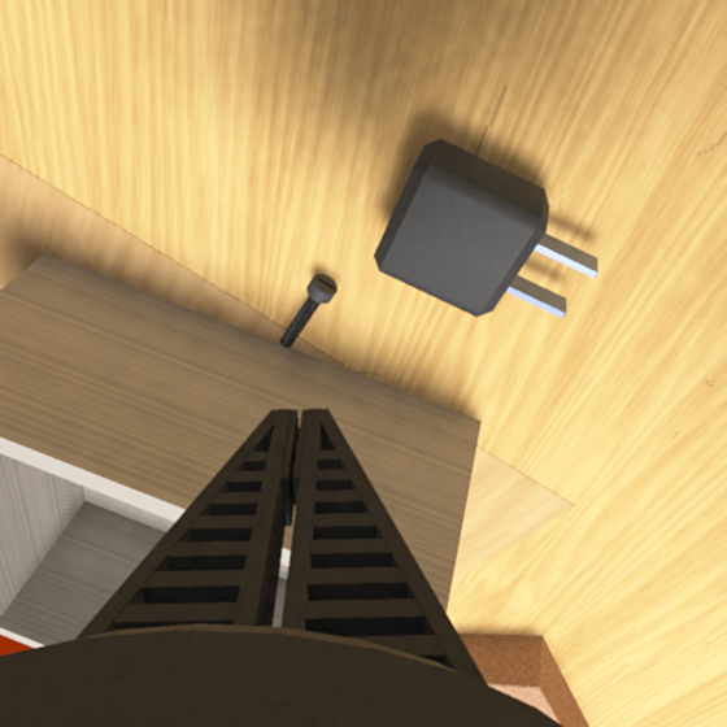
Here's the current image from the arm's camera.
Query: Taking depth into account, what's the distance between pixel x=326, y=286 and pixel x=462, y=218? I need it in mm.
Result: 49 millimeters
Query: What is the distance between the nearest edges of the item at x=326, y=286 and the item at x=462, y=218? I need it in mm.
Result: 21 millimeters
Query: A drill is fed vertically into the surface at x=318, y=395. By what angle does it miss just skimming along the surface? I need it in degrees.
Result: 0 deg
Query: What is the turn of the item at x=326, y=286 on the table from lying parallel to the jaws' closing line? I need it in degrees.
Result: 60 deg
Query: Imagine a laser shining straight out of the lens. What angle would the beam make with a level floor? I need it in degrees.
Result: 46 deg
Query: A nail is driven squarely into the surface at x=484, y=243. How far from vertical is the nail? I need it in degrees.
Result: 0 deg
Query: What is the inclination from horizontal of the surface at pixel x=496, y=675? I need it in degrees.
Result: 90 deg
